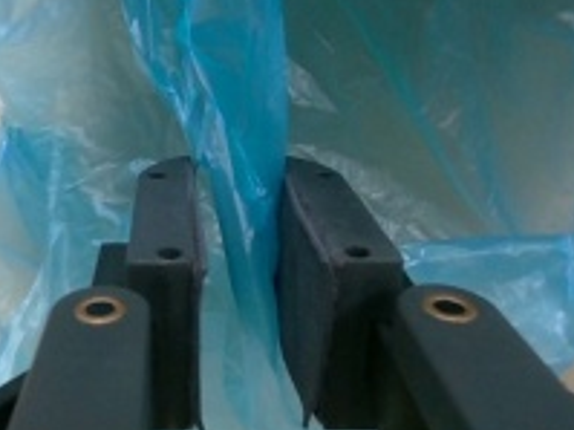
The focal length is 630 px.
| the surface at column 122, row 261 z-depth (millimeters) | 88 |
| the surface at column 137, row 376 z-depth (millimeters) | 60 |
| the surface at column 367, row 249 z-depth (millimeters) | 82 |
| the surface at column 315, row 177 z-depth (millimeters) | 104 |
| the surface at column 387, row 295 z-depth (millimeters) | 81 |
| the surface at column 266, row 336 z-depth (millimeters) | 112 |
